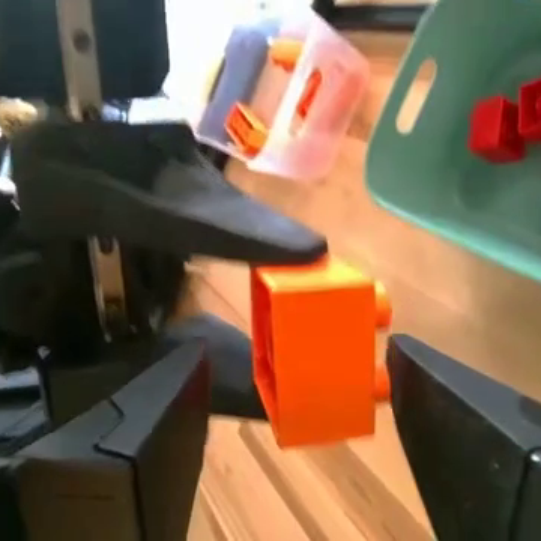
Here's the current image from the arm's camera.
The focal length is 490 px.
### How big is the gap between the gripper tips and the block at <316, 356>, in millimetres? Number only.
4

